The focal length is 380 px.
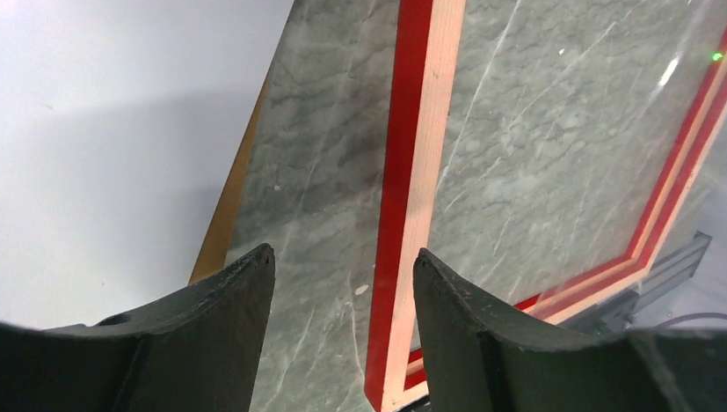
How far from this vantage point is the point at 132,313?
0.08 metres

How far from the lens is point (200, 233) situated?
5.70 inches

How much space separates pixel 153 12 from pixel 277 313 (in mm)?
134

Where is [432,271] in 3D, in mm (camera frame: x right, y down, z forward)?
(21, 20, 114)

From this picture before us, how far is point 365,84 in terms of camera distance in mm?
157

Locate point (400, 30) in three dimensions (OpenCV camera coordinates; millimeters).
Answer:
(15, -70, 152)

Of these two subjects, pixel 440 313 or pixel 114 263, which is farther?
pixel 114 263

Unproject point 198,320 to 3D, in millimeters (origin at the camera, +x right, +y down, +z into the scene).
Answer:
(-34, 24, 77)

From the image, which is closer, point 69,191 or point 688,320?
point 69,191

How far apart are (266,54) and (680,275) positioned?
2.128ft

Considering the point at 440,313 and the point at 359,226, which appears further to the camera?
the point at 359,226

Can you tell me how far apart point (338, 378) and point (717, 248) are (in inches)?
23.67

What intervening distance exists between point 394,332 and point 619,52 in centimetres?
22.3

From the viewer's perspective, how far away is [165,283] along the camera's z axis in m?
0.15

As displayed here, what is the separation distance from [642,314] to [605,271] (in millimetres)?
209

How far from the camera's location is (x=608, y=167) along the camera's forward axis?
0.972 feet

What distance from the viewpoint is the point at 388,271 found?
19.7cm

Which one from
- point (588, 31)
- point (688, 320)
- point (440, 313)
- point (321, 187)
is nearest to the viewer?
point (440, 313)

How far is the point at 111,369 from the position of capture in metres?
0.05

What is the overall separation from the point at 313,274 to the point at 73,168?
106mm

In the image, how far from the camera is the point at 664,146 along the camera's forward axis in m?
0.33

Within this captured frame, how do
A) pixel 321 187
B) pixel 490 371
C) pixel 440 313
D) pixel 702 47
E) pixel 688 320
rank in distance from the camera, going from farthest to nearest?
pixel 688 320, pixel 702 47, pixel 321 187, pixel 440 313, pixel 490 371

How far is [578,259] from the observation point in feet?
1.12
